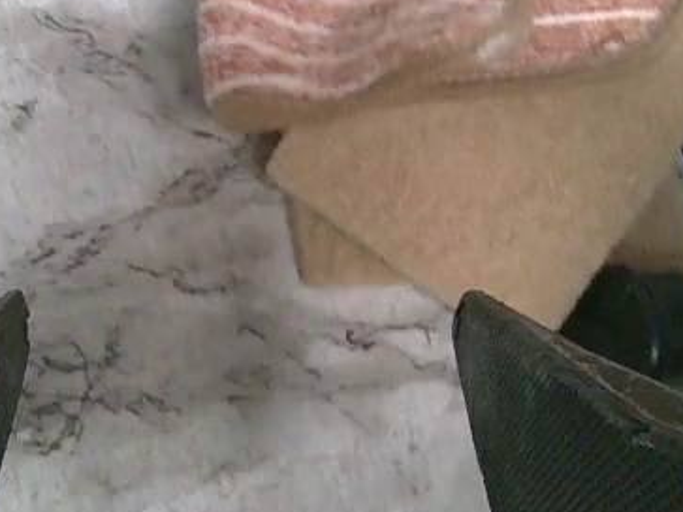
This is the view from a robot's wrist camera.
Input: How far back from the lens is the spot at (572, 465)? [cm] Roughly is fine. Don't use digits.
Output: ten centimetres
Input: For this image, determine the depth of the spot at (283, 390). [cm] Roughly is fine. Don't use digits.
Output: twenty-one centimetres
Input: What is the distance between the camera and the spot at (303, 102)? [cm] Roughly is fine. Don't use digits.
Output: eighteen centimetres
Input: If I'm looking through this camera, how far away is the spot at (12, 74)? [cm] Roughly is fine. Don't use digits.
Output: twenty-one centimetres
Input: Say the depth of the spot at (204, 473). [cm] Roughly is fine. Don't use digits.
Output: twenty centimetres
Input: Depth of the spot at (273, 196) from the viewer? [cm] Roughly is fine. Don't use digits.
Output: twenty-three centimetres
